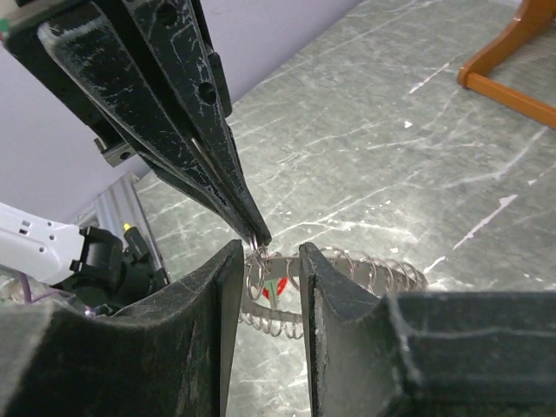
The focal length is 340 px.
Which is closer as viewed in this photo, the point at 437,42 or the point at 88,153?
the point at 437,42

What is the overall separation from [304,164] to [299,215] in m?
0.09

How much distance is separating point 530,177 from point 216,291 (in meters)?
0.44

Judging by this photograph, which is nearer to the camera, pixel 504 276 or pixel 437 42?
pixel 504 276

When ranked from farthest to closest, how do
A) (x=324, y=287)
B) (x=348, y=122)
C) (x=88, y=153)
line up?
1. (x=88, y=153)
2. (x=348, y=122)
3. (x=324, y=287)

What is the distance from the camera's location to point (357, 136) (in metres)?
0.54

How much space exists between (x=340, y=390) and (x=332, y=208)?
1.414ft

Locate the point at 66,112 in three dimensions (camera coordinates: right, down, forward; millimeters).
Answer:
(-387, -166, 600)

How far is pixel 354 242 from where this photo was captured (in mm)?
450

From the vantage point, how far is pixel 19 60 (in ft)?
0.38

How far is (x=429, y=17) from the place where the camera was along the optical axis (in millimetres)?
612

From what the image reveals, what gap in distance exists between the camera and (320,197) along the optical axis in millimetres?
508

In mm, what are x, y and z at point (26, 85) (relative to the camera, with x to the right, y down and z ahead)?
(-417, -195, 546)

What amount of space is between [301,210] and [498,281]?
26.2 centimetres

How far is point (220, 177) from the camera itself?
0.526 ft

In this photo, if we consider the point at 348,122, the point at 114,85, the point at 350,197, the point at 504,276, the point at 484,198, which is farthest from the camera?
the point at 348,122

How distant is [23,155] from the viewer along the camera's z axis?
1.997 ft

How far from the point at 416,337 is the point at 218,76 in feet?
0.56

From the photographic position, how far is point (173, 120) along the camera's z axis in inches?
5.66

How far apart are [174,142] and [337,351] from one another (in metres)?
0.11

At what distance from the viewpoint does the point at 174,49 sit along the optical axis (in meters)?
0.13

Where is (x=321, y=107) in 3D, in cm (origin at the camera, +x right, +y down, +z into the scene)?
(6.6, -17.4, 60.3)

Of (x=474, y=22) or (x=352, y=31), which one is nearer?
(x=474, y=22)
